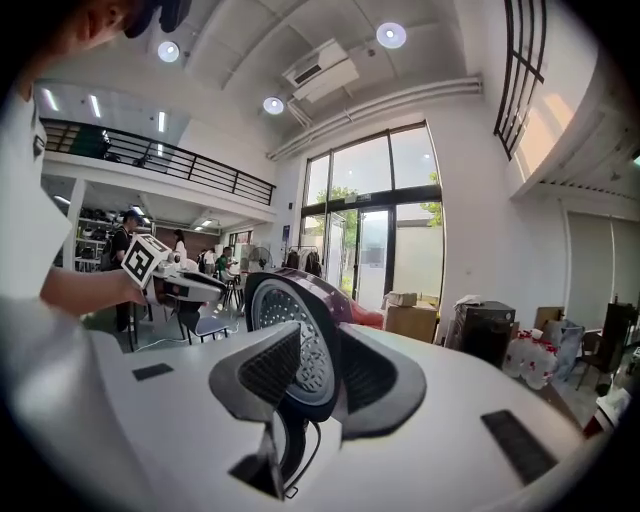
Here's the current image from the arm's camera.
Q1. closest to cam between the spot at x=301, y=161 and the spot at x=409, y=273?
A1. The spot at x=409, y=273.

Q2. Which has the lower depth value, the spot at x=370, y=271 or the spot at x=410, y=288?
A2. The spot at x=410, y=288.

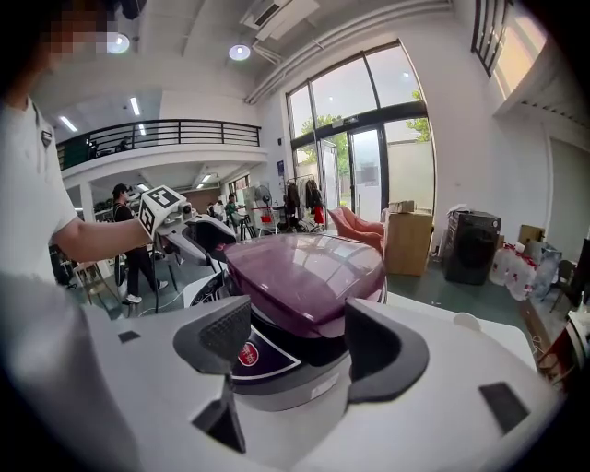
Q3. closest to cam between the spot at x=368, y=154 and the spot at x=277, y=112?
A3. The spot at x=368, y=154.

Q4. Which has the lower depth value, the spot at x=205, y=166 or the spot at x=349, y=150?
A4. The spot at x=349, y=150.

